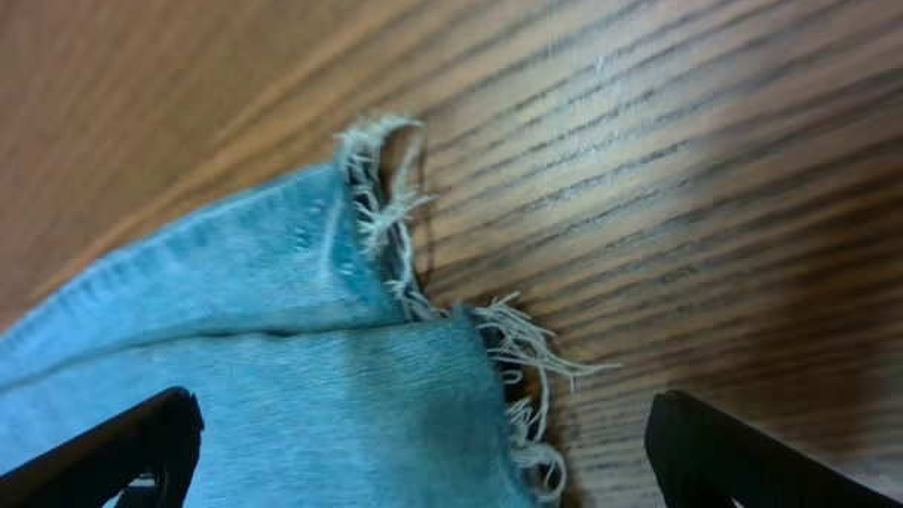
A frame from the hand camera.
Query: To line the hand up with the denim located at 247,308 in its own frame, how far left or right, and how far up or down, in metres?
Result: It's 0.064m left and 0.023m down in the gripper's frame.
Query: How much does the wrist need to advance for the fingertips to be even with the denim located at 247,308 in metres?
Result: Around 0.074m to go.
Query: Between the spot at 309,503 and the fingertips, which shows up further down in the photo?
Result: The spot at 309,503 is further down in the photo.
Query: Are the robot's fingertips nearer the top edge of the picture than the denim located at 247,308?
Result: No.
